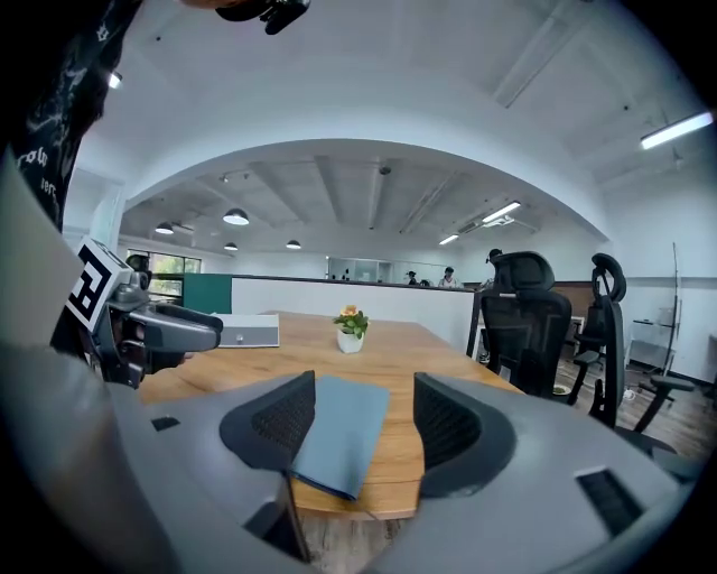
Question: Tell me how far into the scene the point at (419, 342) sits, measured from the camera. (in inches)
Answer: Close to 26.9in.

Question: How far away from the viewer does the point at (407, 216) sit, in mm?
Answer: 5100mm, roughly.

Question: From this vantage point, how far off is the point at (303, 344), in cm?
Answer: About 55.0cm.

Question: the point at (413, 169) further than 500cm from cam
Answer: No

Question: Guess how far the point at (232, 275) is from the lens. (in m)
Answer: It's roughly 1.111m from the lens.

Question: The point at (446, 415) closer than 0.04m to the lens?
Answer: No

